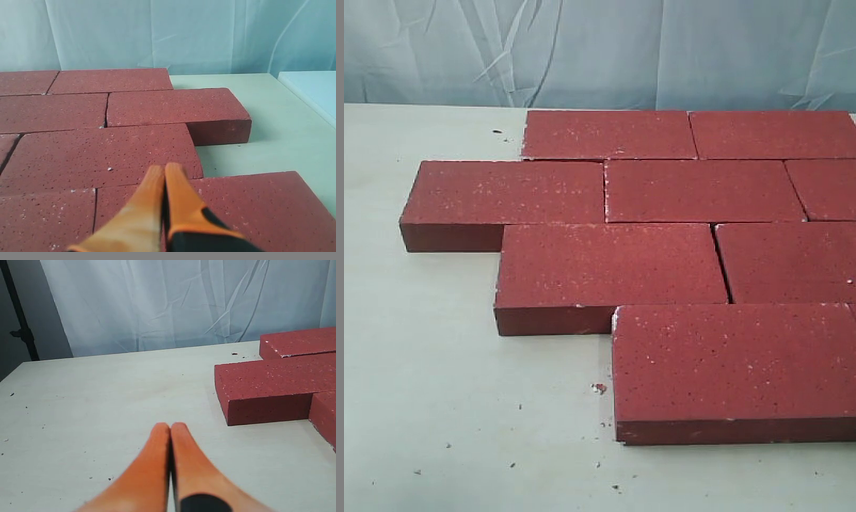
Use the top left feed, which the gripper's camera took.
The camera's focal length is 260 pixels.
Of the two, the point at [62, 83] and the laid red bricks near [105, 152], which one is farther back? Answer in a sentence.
In this photo, of the point at [62, 83] and the laid red bricks near [105, 152], the more distant one is the point at [62, 83].
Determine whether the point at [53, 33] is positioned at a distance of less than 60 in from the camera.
yes
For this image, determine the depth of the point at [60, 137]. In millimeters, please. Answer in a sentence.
The point at [60, 137] has a depth from the camera of 367 mm.
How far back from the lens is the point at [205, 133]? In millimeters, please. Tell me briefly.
The point at [205, 133] sits 427 mm from the camera.
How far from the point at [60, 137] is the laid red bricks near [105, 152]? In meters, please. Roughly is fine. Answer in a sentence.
A straight line from the laid red bricks near [105, 152] to the point at [60, 137] would be 0.07 m long.
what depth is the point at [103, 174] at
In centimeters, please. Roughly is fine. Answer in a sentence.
The point at [103, 174] has a depth from the camera of 31 cm.
